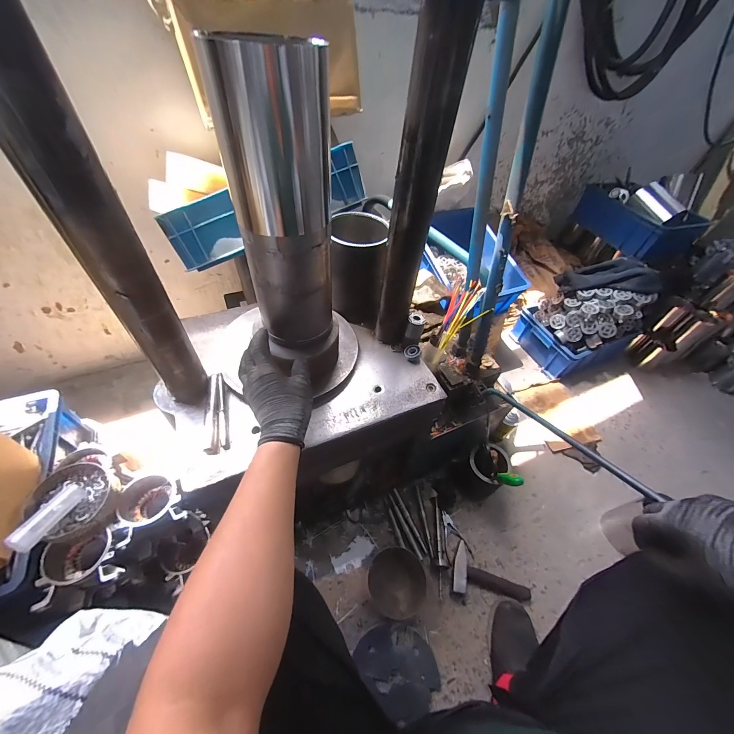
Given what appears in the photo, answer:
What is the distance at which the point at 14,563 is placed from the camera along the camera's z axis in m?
0.517

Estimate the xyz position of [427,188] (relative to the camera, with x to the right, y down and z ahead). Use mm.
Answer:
(85, -252, 442)

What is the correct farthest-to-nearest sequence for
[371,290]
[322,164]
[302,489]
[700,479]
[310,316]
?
1. [700,479]
2. [302,489]
3. [371,290]
4. [310,316]
5. [322,164]

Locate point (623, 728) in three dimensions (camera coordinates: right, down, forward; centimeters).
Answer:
(28.9, 40.7, 35.4)

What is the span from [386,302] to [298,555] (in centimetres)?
65.5

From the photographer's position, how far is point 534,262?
54.72 inches

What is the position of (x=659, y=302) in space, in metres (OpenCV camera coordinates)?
(1.114, -0.247, 1.197)

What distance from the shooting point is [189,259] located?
657 mm

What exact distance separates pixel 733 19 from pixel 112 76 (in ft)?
6.541

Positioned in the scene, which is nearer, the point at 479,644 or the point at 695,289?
the point at 479,644

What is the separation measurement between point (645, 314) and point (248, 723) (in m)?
1.673

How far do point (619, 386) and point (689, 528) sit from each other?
114.9 cm

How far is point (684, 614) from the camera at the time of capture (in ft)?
1.161

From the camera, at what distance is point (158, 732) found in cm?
21.9

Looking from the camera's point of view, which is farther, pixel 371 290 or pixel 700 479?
pixel 700 479

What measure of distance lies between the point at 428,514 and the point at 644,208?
1.402 metres

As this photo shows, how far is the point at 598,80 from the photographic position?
3.575ft

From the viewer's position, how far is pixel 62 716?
307 mm

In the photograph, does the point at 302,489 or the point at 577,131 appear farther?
the point at 577,131

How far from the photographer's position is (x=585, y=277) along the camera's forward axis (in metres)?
1.085

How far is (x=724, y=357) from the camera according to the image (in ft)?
3.959

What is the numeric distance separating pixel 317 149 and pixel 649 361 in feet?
4.909

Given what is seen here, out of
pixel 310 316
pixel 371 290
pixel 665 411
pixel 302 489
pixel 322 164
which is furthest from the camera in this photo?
pixel 665 411
